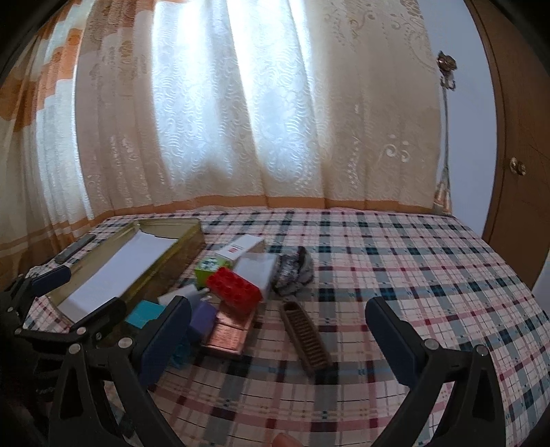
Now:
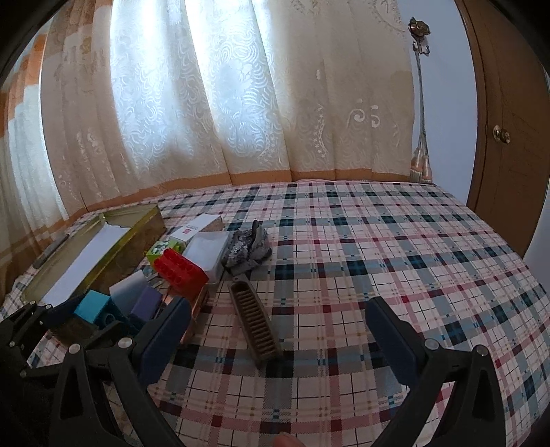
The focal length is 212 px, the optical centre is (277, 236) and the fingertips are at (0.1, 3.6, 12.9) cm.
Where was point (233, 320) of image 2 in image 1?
[284, 335]
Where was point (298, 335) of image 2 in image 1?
[342, 349]
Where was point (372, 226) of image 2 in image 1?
[399, 257]
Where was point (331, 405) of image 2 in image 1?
[370, 407]
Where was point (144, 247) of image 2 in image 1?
[185, 260]
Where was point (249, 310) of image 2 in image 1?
[300, 327]
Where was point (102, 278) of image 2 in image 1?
[146, 287]
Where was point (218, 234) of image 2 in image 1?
[265, 256]
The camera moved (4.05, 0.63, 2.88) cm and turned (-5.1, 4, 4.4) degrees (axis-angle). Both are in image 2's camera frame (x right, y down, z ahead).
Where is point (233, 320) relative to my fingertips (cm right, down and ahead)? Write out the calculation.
Match in image 1: (284, 335)
Lens distortion: too large to triangulate
Depth ≈ 18.5 cm
Right of the camera ≈ -4.1 cm
Down from the camera ≈ 7.9 cm
From the fingertips = (right, down, depth) − fingertips = (-4.1, 7.9, 18.5) − (0.1, 3.6, 12.9) = (-4.2, 4.3, 5.6) cm
Between the fingers? no
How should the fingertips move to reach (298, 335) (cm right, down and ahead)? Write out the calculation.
Match in image 1: (342, 349)
Lens distortion: too large to triangulate
Depth ≈ 16.6 cm
Right of the camera ≈ 1.8 cm
Down from the camera ≈ 8.4 cm
From the fingertips = (right, down, depth) − fingertips = (1.8, 8.4, 16.6) − (0.1, 3.6, 12.9) = (1.7, 4.8, 3.7) cm
Between the fingers? no
